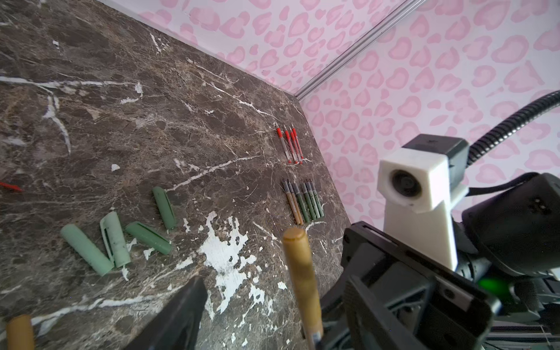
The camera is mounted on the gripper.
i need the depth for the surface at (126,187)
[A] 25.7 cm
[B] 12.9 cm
A
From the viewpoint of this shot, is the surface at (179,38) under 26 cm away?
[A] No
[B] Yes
A
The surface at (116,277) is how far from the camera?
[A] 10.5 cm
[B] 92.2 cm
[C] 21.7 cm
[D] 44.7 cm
C
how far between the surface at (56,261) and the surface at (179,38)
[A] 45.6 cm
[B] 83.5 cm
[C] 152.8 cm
A
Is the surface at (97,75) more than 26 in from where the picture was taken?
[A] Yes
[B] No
B
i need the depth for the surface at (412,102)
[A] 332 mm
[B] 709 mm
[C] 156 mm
B
